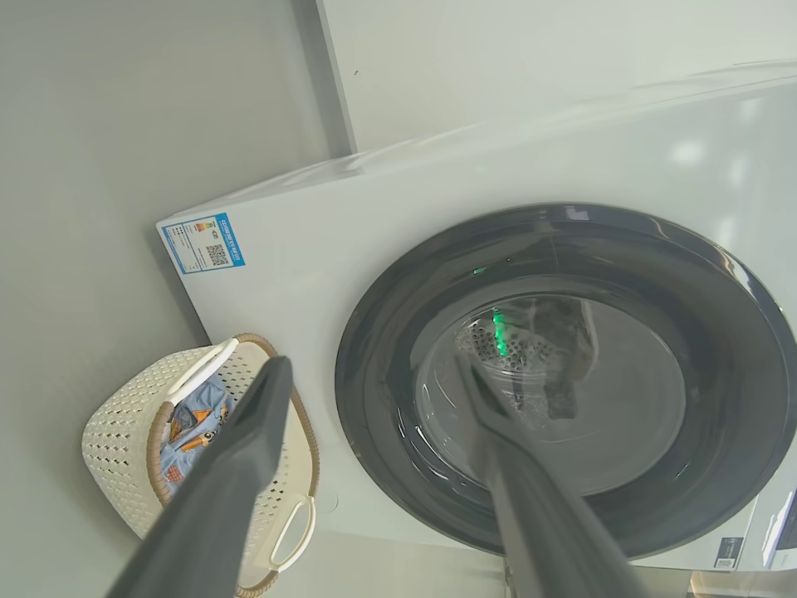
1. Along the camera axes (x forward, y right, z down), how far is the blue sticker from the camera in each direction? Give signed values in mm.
[502, -193, -60]
